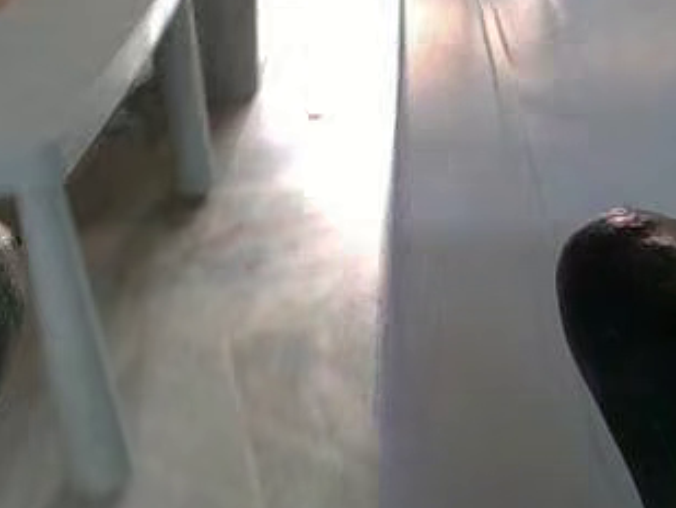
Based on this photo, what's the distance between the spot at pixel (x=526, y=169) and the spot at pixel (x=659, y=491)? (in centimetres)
15.0 cm.
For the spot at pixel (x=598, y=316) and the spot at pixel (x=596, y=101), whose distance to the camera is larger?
The spot at pixel (x=596, y=101).
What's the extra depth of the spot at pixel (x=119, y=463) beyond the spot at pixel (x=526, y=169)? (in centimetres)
82.9 cm.
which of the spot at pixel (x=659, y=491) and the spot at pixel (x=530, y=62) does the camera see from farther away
The spot at pixel (x=530, y=62).
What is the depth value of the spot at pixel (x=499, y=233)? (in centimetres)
20.4 cm.
